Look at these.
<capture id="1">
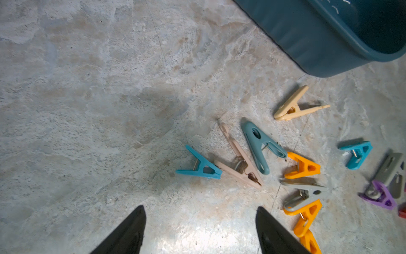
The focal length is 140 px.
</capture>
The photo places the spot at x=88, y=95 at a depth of 143 mm.
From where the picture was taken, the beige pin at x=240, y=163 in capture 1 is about 162 mm away.
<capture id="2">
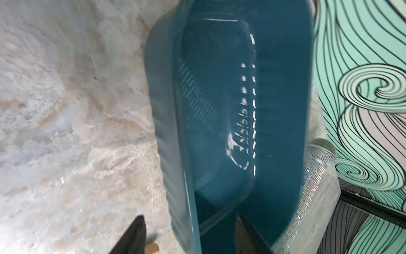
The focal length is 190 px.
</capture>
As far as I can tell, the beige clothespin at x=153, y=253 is 190 mm from the camera.
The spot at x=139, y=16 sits 137 mm from the camera.
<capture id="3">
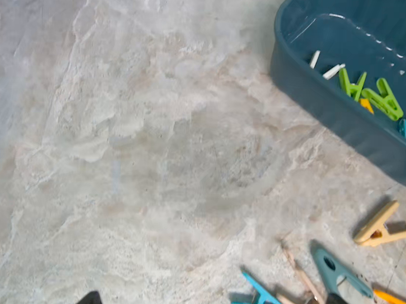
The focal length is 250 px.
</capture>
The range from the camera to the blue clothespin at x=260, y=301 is 210 mm.
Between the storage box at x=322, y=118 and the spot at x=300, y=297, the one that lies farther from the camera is the storage box at x=322, y=118.
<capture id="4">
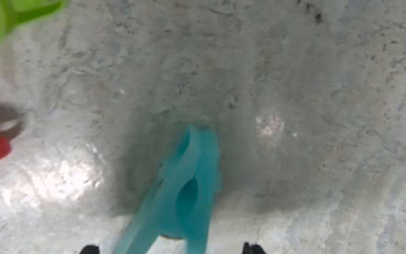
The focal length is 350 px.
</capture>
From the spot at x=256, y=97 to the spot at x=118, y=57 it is 40 mm.
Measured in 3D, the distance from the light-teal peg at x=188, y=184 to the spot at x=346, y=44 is 56 mm.
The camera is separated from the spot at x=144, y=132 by 102 mm.
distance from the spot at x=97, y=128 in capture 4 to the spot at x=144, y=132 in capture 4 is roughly 14 mm
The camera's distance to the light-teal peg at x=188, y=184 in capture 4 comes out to 100 mm.
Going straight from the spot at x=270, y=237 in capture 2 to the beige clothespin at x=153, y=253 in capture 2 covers 128 mm.
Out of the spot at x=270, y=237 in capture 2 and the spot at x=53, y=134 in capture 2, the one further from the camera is the spot at x=270, y=237 in capture 2.
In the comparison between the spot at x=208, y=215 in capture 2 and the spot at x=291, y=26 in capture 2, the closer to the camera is the spot at x=291, y=26 in capture 2.
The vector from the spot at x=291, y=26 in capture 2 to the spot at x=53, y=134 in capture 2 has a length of 211 mm.
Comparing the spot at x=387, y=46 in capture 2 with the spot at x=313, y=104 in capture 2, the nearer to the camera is the spot at x=387, y=46 in capture 2.
